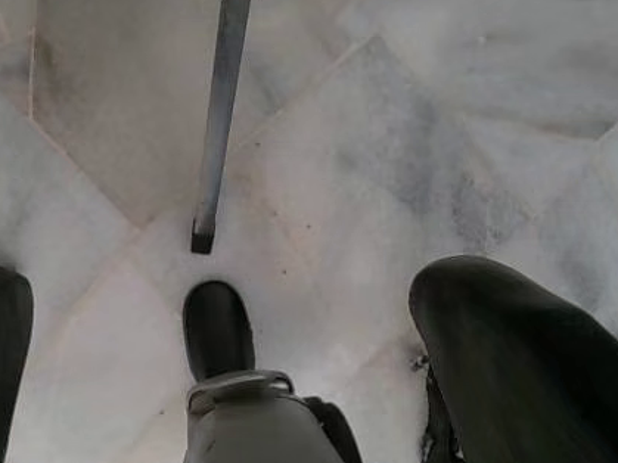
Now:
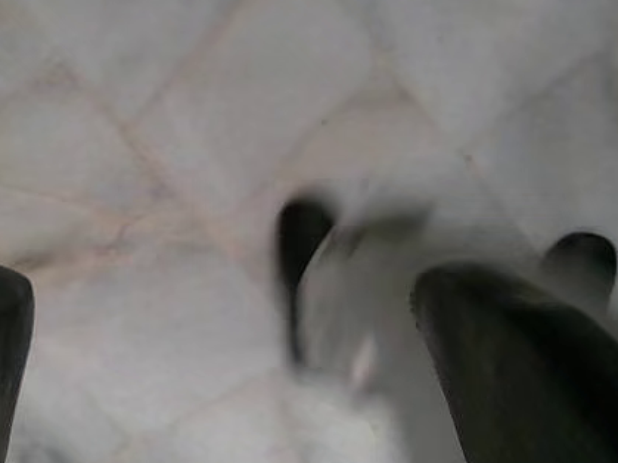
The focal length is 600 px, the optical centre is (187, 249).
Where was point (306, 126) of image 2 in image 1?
[144, 415]
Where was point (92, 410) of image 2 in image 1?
out of view
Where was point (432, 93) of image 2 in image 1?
hidden
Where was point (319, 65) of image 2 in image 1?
[152, 359]
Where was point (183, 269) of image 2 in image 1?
out of view
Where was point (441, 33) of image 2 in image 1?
[260, 324]
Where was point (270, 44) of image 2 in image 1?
[104, 343]
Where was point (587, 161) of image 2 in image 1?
[401, 428]
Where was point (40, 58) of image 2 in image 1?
out of view
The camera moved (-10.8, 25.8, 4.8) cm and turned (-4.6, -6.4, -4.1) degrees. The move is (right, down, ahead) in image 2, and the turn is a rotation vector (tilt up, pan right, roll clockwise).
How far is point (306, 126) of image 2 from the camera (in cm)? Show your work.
In image 1: (144, 415)
Lens distortion: small
Corrected for the turn = (144, 415) rotated by (4.6, 6.4, 4.1) degrees = (201, 363)
Shift in y = 363 - 126 = 237 px
Pixels from centre = 363 - 249 = 114 px
Depth = (focal length · move down - pixels from centre · move ahead) / shift = (600 · 25.8 - 114 · 4.8) / 237 = (15480 - 547.2) / 237 = 14932.8 / 237 = 63.0 cm
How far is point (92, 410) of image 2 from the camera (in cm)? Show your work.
In image 1: out of view, so can't triangulate
Depth by eye ≈ 68.6 cm
